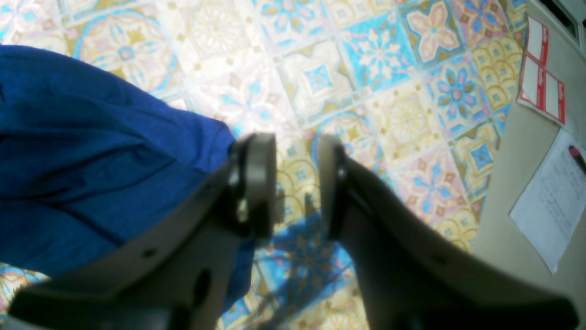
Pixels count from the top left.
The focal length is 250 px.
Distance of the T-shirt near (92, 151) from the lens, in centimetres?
Roughly 21.9 centimetres from the viewpoint.
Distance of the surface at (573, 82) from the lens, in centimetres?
Roughly 41.2 centimetres from the viewpoint.
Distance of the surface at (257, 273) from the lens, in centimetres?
Roughly 25.8 centimetres from the viewpoint.
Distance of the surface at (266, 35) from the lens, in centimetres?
Roughly 27.8 centimetres from the viewpoint.
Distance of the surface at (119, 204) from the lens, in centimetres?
Roughly 23.0 centimetres from the viewpoint.
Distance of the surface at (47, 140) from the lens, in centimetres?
Roughly 21.3 centimetres from the viewpoint.
